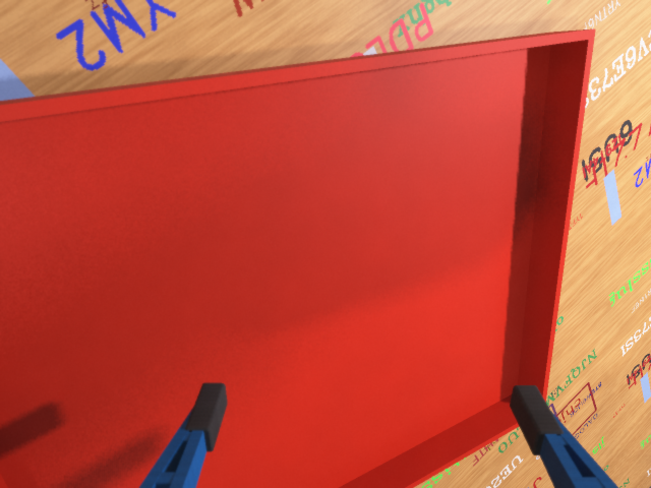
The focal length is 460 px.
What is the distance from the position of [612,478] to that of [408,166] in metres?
0.41

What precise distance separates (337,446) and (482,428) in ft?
0.31

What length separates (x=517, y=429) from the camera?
0.32 meters

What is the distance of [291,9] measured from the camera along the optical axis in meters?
0.15

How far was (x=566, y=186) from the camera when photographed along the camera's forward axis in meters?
0.22

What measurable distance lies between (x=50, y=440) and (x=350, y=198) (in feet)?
0.47

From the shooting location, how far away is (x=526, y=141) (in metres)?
0.22

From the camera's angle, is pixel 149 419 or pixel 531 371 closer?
pixel 149 419

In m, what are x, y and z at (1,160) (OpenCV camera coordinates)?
(-0.092, -0.024, 0.129)

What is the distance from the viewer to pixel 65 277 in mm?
147

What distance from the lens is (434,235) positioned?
0.707ft

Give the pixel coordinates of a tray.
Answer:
[287,263]

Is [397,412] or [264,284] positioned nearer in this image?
[264,284]

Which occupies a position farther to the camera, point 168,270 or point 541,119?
point 541,119

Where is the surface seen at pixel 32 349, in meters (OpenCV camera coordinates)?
(-0.096, 0.034, 0.149)

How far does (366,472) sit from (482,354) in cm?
9.3

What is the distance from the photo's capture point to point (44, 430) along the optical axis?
0.16m

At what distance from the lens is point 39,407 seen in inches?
6.16
